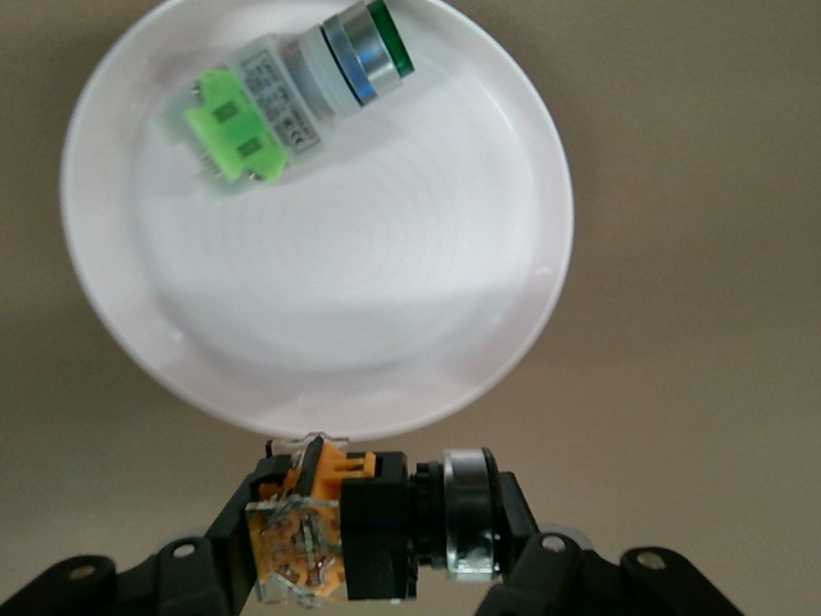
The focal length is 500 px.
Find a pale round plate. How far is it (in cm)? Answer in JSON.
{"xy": [352, 298], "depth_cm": 21.5}
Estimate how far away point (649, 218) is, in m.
0.208
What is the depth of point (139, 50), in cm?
15.1
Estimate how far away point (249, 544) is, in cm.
13.1
